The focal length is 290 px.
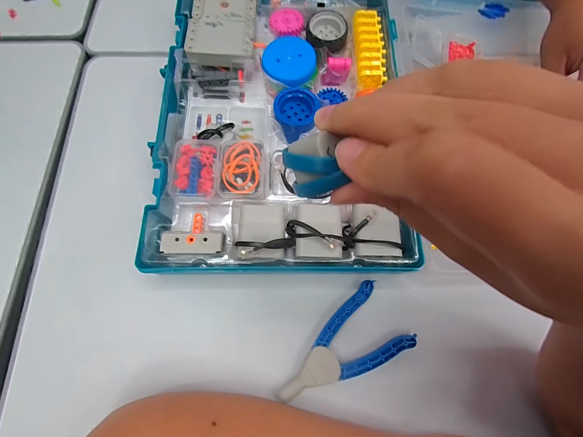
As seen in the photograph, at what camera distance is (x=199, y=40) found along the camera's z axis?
0.313 meters

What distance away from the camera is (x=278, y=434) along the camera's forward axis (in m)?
0.209

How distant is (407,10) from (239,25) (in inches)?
8.54

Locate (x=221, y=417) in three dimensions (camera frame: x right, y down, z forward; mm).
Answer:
(-51, 147, 210)

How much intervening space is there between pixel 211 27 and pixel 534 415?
1.646 feet

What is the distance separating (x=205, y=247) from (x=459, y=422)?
278mm

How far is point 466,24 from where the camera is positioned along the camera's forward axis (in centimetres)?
37.8

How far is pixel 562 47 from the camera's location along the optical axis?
11.82 inches

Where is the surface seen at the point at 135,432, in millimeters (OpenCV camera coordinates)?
(-107, 147, 196)

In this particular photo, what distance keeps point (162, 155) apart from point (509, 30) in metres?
0.474

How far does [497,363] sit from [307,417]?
0.187 m

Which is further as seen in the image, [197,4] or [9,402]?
[197,4]

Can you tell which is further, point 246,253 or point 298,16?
point 298,16

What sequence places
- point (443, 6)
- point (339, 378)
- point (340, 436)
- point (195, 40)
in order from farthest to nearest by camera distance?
1. point (443, 6)
2. point (195, 40)
3. point (339, 378)
4. point (340, 436)

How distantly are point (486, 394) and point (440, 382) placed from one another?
41 millimetres

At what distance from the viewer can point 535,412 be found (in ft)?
0.836

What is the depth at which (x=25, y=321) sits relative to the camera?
0.275 meters

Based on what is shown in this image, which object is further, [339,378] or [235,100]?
[235,100]

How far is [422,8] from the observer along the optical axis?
36.8 centimetres

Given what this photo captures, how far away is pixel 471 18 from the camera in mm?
375

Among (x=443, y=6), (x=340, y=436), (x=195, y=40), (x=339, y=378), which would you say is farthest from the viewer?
(x=443, y=6)

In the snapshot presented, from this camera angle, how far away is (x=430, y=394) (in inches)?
10.44

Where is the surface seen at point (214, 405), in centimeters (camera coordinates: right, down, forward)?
(-5.9, 14.5, 22.0)
